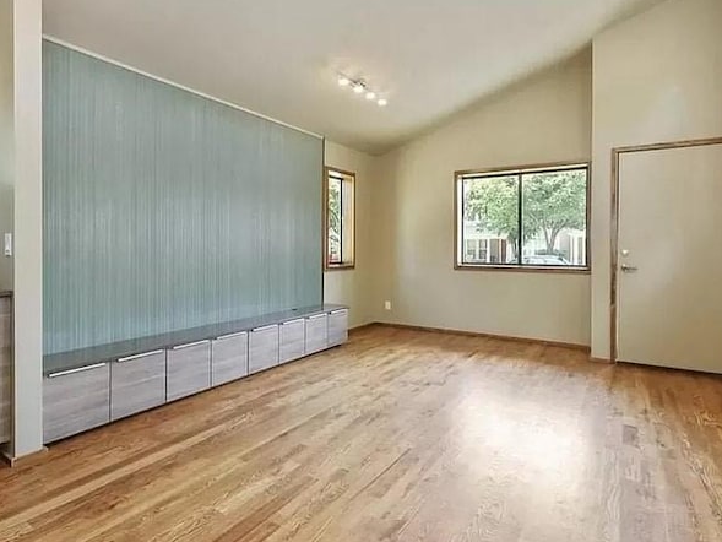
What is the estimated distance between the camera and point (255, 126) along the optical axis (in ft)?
16.7

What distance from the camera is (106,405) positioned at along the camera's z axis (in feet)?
10.2

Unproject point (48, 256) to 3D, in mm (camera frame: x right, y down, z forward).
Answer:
(-2067, -93, 3290)

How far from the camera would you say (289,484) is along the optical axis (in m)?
2.41

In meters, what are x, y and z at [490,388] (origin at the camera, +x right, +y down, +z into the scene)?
(1.08, 0.97, 4.12)

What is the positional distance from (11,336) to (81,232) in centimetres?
110

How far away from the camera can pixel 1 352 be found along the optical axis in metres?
2.58

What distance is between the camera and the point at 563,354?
540 centimetres

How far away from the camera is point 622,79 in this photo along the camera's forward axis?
4.90m

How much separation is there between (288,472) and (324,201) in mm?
4131

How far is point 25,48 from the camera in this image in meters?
2.61

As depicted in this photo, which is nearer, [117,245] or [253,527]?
[253,527]

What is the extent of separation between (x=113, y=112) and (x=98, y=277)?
1.23 meters

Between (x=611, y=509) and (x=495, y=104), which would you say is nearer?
(x=611, y=509)

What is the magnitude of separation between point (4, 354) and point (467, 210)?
17.4 feet

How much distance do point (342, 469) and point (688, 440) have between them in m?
2.09

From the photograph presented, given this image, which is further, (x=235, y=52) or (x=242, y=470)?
(x=235, y=52)

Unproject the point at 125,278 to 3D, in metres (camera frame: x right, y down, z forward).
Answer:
(-1.80, 0.06, 3.80)

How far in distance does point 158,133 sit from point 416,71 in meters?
2.49

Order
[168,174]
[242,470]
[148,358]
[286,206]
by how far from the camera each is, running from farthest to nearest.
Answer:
[286,206], [168,174], [148,358], [242,470]

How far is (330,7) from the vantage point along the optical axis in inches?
143

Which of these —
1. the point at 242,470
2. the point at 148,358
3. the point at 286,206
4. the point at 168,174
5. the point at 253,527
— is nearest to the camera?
the point at 253,527

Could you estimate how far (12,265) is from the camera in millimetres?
2599
